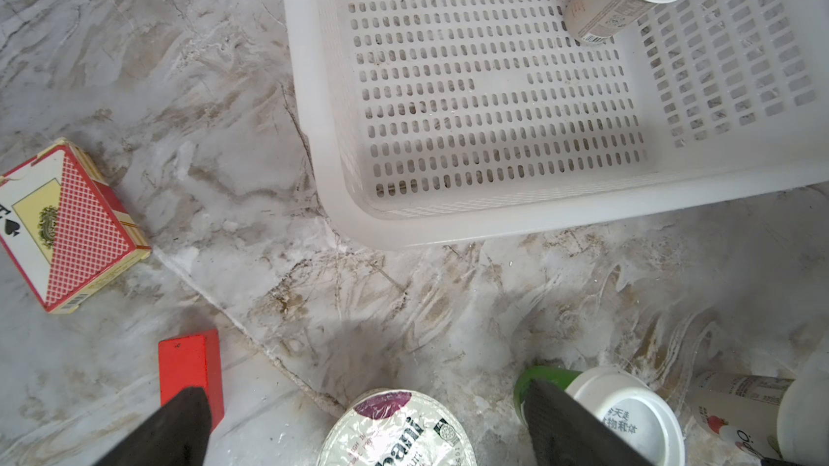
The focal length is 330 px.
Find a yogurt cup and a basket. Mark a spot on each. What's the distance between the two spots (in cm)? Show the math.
Yogurt cup: pixel (397, 448), depth ≈ 18.8 cm
Basket: pixel (479, 129), depth ≈ 27.9 cm
Difference in the image plane ≈ 20.6 cm
Depth difference = 27.9 - 18.8 = 9.1 cm
Distance = sqrt(difference in the image plane^2 + depth difference^2) = sqrt(20.6^2 + 9.1^2) = 22.5 cm
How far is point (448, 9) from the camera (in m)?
0.295
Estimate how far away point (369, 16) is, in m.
0.286
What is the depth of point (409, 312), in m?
0.253
